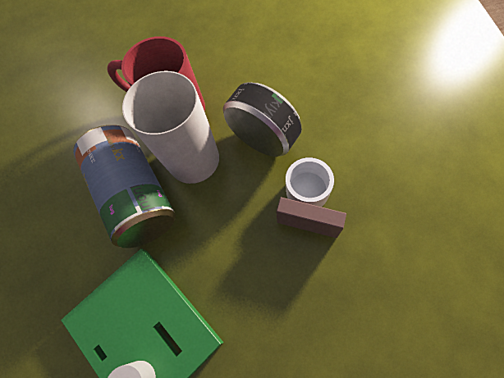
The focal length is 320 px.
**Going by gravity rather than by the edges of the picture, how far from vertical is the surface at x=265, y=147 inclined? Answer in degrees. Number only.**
0

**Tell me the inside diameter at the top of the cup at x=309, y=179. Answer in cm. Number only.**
4.1

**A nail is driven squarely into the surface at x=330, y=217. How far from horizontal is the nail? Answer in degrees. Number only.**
90

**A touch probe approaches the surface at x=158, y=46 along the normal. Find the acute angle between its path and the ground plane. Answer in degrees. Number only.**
0

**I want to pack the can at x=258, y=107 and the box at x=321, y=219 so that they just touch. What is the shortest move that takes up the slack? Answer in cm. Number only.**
5.3

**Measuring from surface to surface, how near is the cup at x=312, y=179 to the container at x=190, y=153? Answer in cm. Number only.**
8.4

